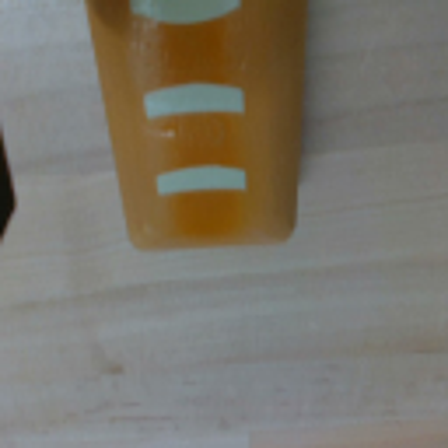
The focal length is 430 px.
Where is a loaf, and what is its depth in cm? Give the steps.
Position in the image: (211, 124)
Opposite edges: (110, 124), (299, 124)
Apparent size = 299 - 110 = 189 px
Physical size ≈ 4.3 cm
Depth = focal length × physical size / apparent size = 430 × 4.3 / 189 = 9.8 cm
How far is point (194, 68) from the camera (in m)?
0.085
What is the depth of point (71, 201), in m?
0.134
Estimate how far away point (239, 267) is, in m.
0.149
